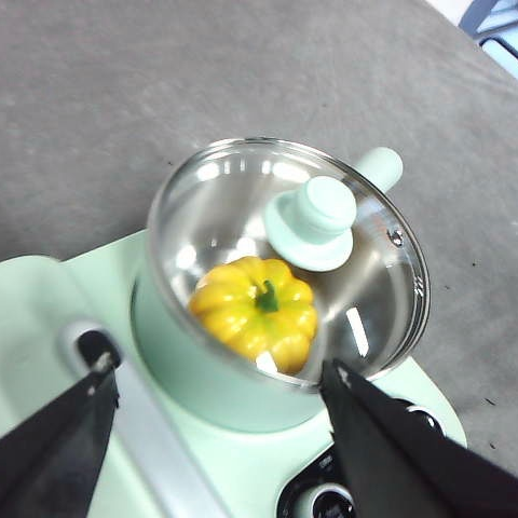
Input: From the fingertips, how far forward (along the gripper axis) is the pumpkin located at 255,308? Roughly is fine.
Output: Close to 15 centimeters.
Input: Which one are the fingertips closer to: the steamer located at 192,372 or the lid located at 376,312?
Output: The nearer one: the steamer.
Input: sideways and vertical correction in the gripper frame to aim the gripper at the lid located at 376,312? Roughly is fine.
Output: The sideways and vertical offset from the gripper's axis to the lid located at 376,312 is 9 centimeters right and 6 centimeters down.
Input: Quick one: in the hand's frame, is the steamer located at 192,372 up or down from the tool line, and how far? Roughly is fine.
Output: The gripper's vertical error to the steamer located at 192,372, expressed in its own frame, is 7 centimeters down.
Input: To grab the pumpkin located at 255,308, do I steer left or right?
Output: Pretty sure it's right.
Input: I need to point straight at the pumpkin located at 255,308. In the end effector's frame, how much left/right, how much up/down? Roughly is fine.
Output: Move the gripper 2 centimeters right and 5 centimeters down.
